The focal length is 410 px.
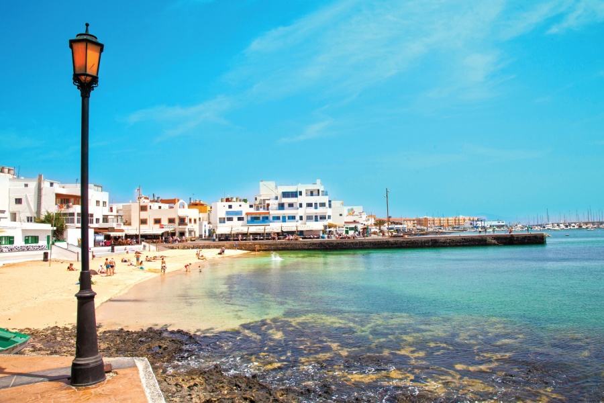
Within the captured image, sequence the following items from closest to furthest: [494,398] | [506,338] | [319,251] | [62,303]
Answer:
[494,398] < [506,338] < [62,303] < [319,251]

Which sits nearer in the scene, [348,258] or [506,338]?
[506,338]

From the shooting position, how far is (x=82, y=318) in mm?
6914

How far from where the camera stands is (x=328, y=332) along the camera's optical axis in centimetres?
1546

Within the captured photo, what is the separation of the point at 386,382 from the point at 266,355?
12.7 feet

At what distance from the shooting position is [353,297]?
23672mm

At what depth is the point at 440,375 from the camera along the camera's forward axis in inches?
428

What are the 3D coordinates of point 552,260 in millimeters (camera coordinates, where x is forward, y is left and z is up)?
(47969, -29304, -6865)

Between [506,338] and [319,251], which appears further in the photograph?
[319,251]

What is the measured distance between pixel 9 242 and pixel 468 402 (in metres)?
38.9

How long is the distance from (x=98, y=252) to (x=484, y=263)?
1703 inches

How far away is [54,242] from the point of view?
4022cm

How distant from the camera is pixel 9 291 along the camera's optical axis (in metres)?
20.7

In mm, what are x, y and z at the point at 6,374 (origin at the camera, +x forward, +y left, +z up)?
(7684, 5536, -3236)

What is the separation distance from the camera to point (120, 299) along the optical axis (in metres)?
22.8

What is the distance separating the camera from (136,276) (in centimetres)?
3319

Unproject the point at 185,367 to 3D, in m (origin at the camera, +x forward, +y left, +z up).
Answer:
(11.22, 3.18, -4.54)

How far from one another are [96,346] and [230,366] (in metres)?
5.18

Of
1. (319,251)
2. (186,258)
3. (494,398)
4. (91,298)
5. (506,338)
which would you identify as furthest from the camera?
(319,251)

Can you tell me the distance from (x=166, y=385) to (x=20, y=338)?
414cm

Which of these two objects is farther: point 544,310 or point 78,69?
point 544,310

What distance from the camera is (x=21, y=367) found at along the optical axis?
8195mm

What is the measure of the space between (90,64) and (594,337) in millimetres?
17418
